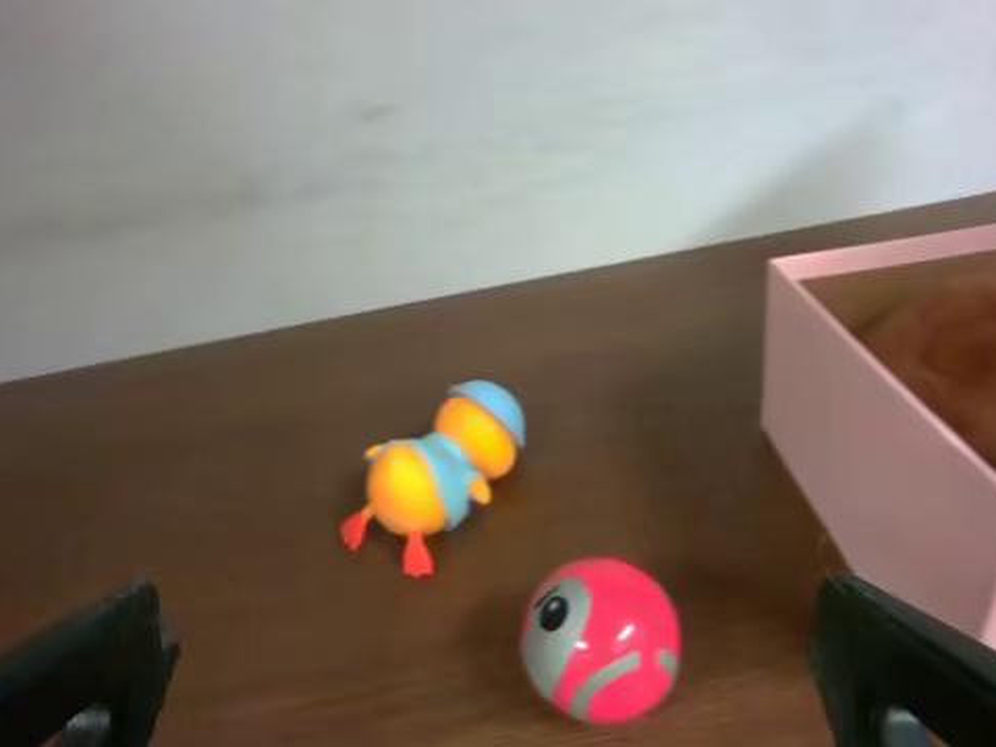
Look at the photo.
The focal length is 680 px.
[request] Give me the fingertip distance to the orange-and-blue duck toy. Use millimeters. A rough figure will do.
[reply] 243
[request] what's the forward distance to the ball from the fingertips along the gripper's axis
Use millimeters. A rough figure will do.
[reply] 97
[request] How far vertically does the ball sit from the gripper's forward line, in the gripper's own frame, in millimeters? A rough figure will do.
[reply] down: 101
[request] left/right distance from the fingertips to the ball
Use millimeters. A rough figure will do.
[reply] right: 36
